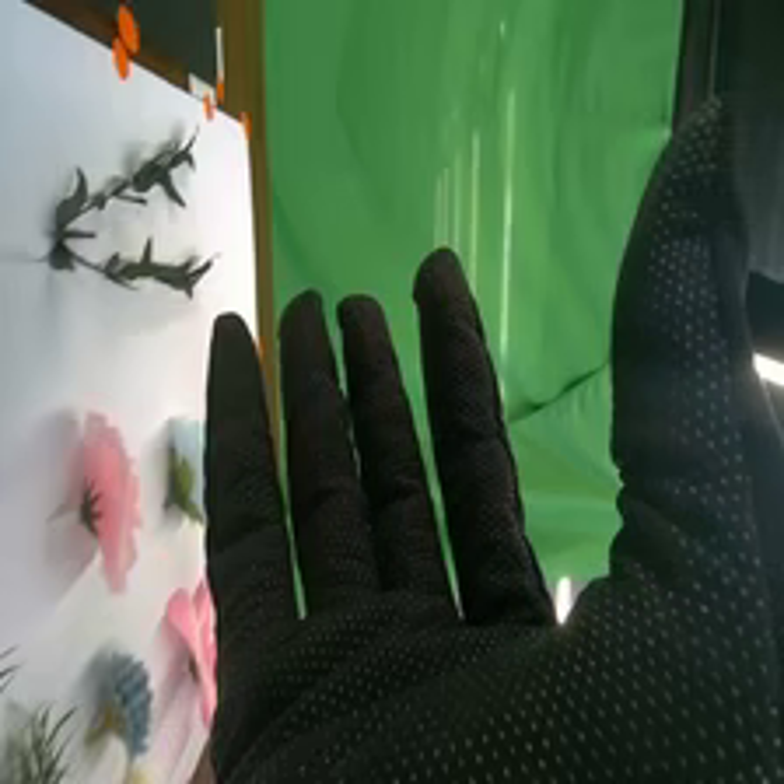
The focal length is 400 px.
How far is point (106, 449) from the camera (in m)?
0.196
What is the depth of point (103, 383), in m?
0.220
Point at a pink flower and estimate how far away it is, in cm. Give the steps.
Pixel: (110, 488)
Edges: (82, 502), (138, 502)
Apparent size = 138 - 82 = 56 px
True size: about 2.7 cm
Distance from the camera = focal length * true size / apparent size = 400 * 2.7 / 56 = 19.3 cm
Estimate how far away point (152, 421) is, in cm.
26.3
